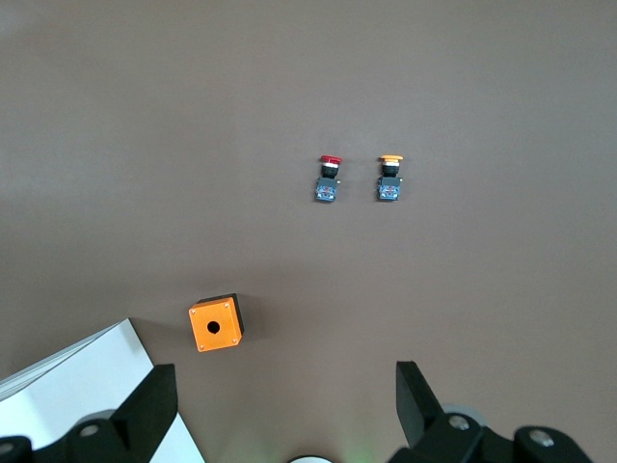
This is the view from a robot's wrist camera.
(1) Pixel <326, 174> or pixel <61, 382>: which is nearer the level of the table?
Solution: pixel <326, 174>
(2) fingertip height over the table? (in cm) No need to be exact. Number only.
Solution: 52
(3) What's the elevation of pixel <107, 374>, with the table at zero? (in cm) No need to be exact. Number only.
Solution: 13
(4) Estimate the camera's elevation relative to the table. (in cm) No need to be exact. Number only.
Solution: 68
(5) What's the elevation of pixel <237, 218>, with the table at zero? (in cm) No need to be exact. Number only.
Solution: 0
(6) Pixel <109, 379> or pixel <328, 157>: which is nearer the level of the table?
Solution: pixel <328, 157>
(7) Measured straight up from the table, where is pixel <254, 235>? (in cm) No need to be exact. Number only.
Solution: 0
